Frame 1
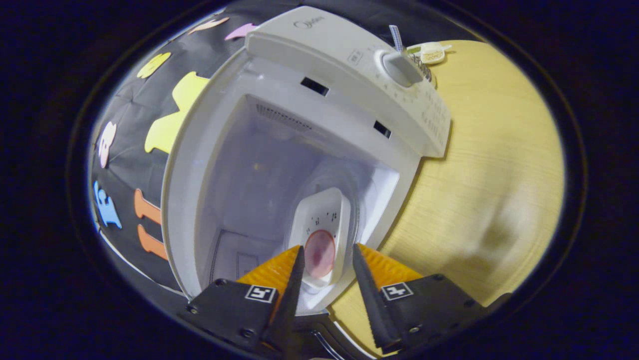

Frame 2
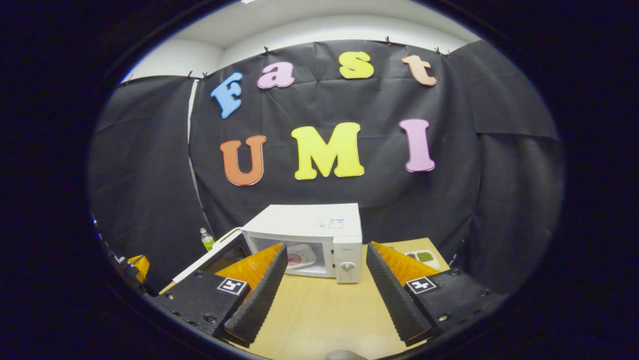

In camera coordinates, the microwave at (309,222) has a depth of 55.2 cm.
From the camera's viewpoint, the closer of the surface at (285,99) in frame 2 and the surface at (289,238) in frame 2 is the surface at (289,238) in frame 2.
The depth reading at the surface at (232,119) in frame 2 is 73.9 cm.
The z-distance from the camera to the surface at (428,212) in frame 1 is 17.1 cm.
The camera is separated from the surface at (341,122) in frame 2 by 74.5 cm.
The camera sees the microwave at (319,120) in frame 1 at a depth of 11.6 cm.
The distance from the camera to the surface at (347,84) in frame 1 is 10.0 cm.
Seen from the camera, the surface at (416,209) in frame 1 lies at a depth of 18.7 cm.
